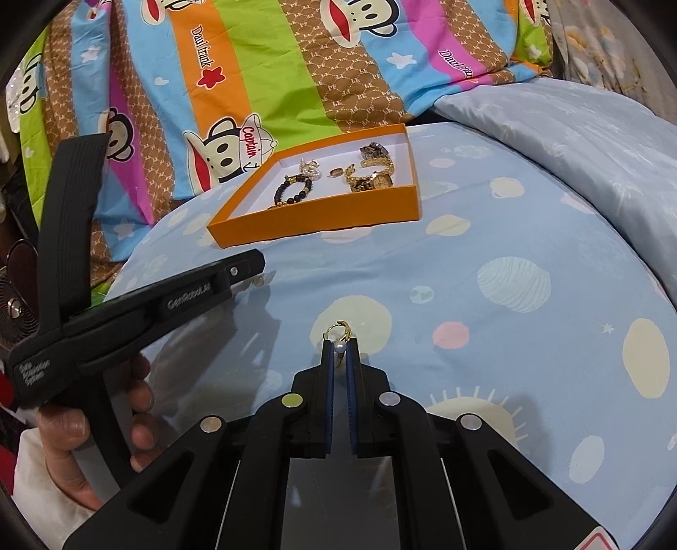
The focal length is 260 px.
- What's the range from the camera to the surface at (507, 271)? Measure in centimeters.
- 14.1 centimetres.
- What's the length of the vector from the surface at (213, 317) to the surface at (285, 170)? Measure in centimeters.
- 27.7 centimetres.
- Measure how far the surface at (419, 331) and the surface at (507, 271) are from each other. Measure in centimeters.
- 7.1 centimetres.
